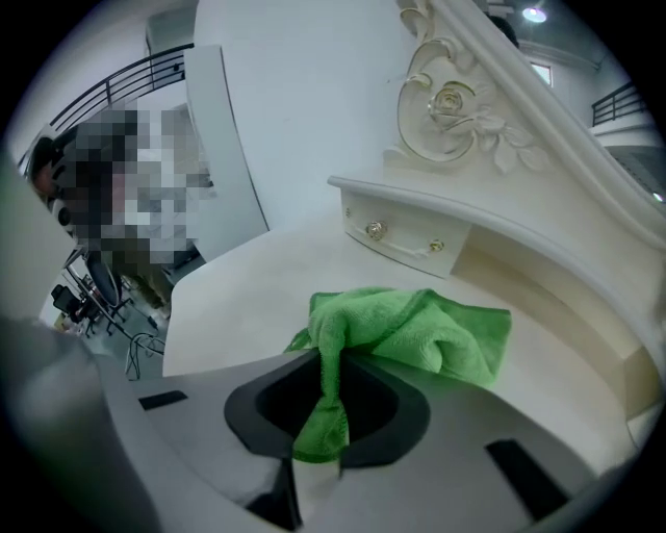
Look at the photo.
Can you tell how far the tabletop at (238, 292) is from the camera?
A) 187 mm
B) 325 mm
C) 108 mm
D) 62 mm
A
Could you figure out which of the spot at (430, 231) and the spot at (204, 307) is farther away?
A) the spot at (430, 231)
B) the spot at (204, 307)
B
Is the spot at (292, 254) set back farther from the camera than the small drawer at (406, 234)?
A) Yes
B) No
A
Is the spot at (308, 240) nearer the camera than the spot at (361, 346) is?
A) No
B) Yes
A
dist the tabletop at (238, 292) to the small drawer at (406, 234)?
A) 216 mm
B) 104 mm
A
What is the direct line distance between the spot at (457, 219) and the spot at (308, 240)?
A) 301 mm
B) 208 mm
B
